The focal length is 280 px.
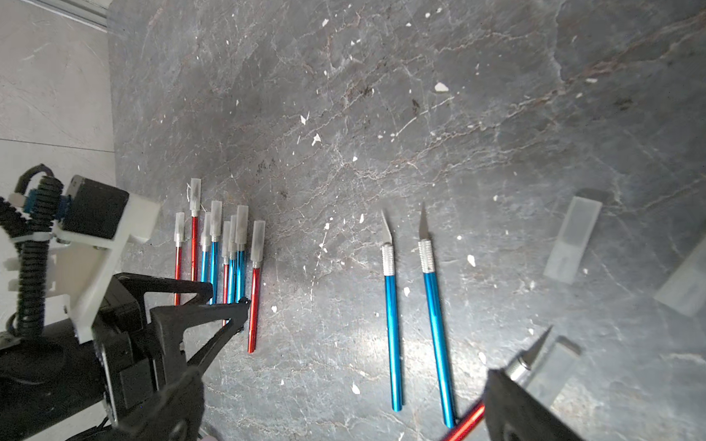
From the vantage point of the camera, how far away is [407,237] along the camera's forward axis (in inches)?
8.12

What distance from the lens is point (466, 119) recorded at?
178 mm

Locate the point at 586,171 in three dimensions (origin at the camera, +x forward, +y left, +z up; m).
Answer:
(0.146, -0.118, 0.023)

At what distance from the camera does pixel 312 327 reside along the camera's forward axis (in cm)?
26.7

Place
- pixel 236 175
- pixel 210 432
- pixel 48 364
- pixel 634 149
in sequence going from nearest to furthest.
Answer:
pixel 634 149 < pixel 48 364 < pixel 236 175 < pixel 210 432

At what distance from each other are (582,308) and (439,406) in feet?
0.360

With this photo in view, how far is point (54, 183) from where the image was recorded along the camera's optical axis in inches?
5.97

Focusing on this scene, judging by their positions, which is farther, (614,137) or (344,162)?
(344,162)

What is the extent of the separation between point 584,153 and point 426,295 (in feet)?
0.375

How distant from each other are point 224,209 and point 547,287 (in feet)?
1.080

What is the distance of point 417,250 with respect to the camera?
0.203 metres

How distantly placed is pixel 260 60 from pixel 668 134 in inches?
12.27

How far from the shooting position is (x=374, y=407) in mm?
230

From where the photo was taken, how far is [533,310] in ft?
0.534

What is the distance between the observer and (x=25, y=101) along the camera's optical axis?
54.6cm

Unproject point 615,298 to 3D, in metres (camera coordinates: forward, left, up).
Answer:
(0.143, -0.129, -0.036)

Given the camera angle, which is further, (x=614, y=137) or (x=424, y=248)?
(x=424, y=248)

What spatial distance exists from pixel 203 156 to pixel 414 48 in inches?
11.77

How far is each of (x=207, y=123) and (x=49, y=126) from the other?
49.3cm

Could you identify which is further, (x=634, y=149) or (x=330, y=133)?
(x=330, y=133)

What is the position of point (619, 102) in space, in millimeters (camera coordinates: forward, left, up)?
(138, -127, 53)

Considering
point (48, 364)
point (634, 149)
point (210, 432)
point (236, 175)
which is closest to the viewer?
point (634, 149)

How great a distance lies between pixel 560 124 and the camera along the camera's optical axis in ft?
0.496
